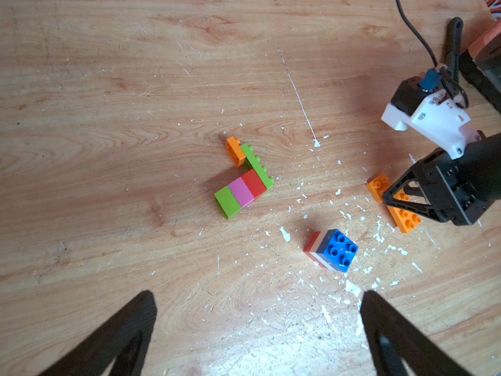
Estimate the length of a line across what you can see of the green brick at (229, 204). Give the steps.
Real size ≈ 3.2 cm
Edge pixels: (220, 190), (235, 213)
Size in the image = sqrt((235 - 220)^2 + (213 - 190)^2) = 27 px
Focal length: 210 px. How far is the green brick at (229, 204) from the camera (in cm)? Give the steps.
Depth = focal length * real size / size in the image = 210 * 3.2 / 27 = 24.9 cm
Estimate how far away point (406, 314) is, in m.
0.284
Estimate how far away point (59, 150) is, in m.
0.260
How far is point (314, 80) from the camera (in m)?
0.359
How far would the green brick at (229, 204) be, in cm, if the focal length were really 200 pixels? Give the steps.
Depth = focal length * real size / size in the image = 200 * 3.2 / 27 = 23.7 cm
